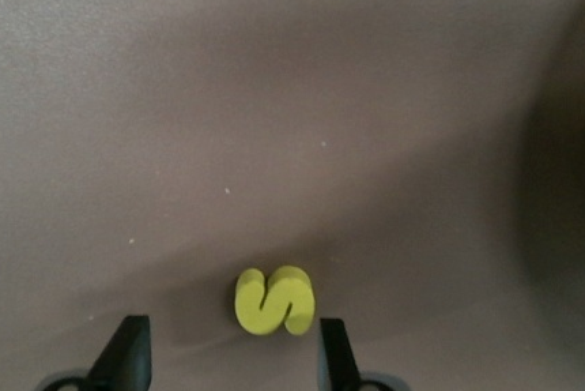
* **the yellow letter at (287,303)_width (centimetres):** 2.4
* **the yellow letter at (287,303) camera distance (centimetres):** 16.2
